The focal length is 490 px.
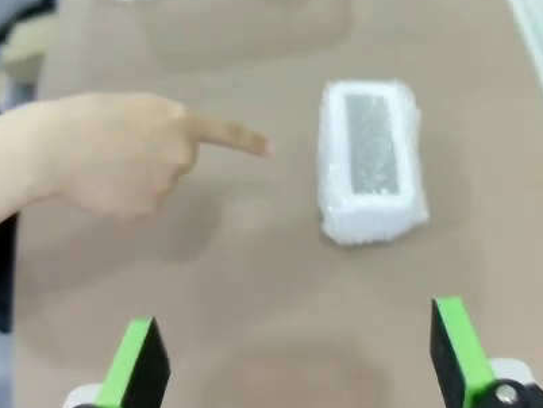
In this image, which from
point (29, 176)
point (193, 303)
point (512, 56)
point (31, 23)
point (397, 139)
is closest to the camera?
point (29, 176)

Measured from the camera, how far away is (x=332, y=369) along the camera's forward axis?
16.79 inches

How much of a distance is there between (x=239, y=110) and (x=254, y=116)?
19mm

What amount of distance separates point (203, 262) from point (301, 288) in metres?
0.099

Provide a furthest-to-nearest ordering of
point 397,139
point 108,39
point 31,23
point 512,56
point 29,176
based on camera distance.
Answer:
1. point 31,23
2. point 108,39
3. point 512,56
4. point 397,139
5. point 29,176

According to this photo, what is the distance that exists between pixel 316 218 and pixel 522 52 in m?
0.315

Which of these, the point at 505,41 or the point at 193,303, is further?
the point at 505,41

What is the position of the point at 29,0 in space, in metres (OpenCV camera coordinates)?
(-1.107, -0.902, 1.902)

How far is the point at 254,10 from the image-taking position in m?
0.566

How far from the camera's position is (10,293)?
0.690 meters

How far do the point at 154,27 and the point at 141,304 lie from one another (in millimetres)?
337

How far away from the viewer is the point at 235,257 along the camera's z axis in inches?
18.54

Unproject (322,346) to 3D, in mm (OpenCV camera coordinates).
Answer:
(45, 130, 434)

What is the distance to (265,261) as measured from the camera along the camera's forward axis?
466 millimetres

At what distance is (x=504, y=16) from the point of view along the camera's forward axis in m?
0.522

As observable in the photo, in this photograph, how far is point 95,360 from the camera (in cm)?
45.5

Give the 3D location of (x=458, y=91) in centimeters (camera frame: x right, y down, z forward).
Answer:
(20.3, -12.2, 49.7)

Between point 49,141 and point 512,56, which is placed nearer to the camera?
point 49,141

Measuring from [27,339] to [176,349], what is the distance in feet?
0.565

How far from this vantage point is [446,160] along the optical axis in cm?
47.5

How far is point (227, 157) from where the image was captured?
0.506 metres

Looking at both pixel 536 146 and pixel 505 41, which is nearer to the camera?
pixel 536 146

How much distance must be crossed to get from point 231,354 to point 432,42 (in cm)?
40.1
